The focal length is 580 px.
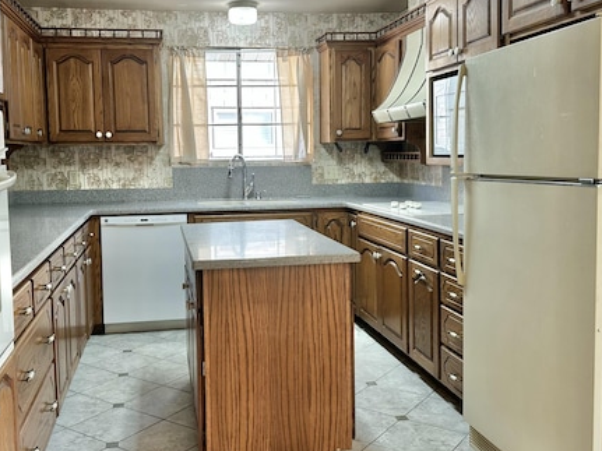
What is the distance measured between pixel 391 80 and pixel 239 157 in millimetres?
1461

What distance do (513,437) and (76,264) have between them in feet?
8.37

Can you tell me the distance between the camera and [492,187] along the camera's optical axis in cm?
235

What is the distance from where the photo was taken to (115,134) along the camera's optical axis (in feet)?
14.8

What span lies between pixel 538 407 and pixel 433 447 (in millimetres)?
704

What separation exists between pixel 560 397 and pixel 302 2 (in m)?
3.71

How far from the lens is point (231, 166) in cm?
510

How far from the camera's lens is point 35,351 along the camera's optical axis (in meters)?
2.26

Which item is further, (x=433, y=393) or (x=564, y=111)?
(x=433, y=393)

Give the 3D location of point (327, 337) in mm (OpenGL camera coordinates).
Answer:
(106, -456, -2402)

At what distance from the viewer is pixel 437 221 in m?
3.25

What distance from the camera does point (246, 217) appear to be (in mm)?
4507

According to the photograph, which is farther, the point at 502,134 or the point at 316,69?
the point at 316,69

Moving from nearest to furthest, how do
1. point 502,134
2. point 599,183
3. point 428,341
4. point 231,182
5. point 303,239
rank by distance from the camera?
1. point 599,183
2. point 502,134
3. point 303,239
4. point 428,341
5. point 231,182

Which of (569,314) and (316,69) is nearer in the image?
(569,314)

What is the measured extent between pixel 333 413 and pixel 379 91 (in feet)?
9.98

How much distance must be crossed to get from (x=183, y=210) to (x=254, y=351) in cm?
223

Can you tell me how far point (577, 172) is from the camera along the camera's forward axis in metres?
1.90

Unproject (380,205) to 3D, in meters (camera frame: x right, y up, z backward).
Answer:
(0.58, 0.15, -4.26)

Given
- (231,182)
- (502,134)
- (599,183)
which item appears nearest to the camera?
(599,183)

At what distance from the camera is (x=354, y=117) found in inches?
192

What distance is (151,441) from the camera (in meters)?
2.72

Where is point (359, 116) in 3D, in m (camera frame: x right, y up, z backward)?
(0.49, 0.92, -4.89)
